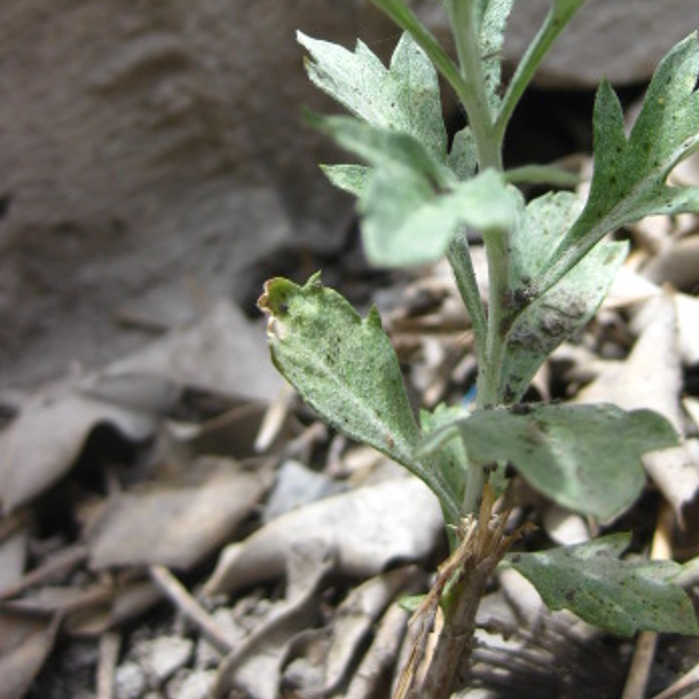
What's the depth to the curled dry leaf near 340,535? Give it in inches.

about 12.4 in

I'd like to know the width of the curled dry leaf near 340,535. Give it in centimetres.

about 1.5 cm

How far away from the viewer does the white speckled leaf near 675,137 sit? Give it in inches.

about 9.8 in

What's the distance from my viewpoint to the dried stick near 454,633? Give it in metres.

about 0.253 m

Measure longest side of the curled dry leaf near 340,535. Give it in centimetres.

about 4.0 cm

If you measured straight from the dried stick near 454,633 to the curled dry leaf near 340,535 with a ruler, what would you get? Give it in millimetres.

about 65 mm

